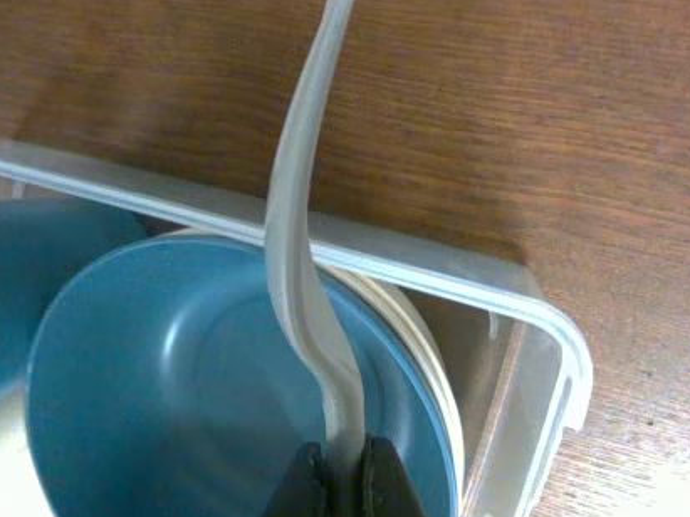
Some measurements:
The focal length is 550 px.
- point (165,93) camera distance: 26 cm
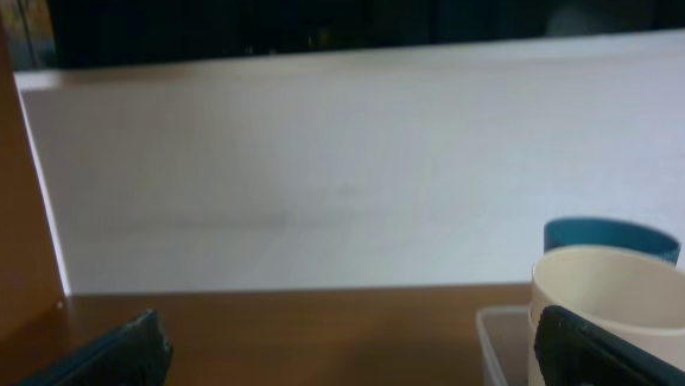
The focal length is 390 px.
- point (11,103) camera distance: 62 cm
